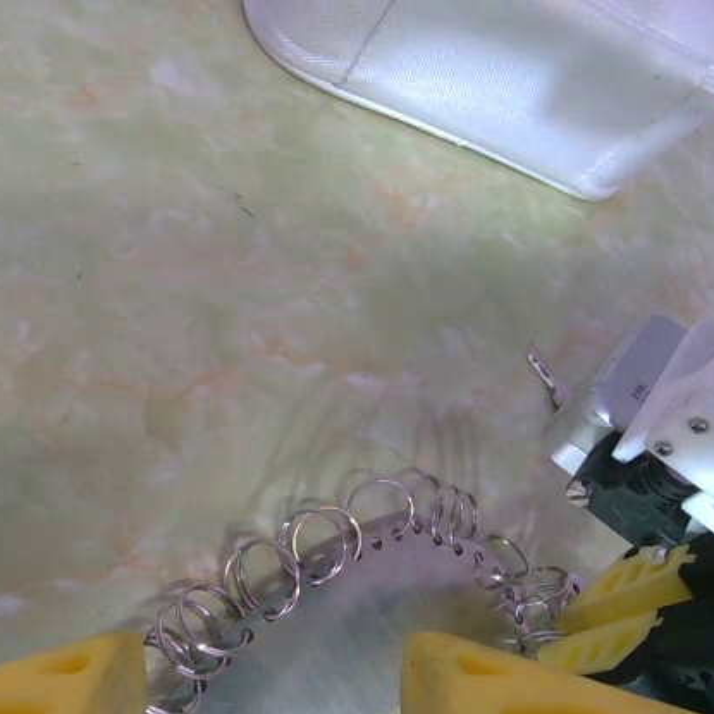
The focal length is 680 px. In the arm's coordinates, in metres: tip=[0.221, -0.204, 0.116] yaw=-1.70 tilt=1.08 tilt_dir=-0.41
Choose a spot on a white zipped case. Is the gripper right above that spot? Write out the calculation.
White zipped case: at (523, 78)
Spot straight below the gripper: (94, 690)
Error right in the image ≈ 0.149 m
Error up in the image ≈ 0.271 m
Image right, in the arm's axes = (cos(yaw), sin(yaw)) = (cos(-1.70), sin(-1.70)) = (-0.129, -0.992)
Image up, in the arm's axes = (-sin(yaw), cos(yaw)) = (0.992, -0.129)
Move = error right * image right + error up * image up = 0.149 * (-0.129, -0.992) + 0.271 * (0.992, -0.129) = (0.250, -0.183) m
Goal = tip + move = (0.221, -0.204) + (0.250, -0.183) = (0.471, -0.387) m
Length of the move = sqrt(0.250^2 + (-0.183)^2) = 0.310 m
Lined up (within 0.02 m)? 0.310 >= 0.02, so no
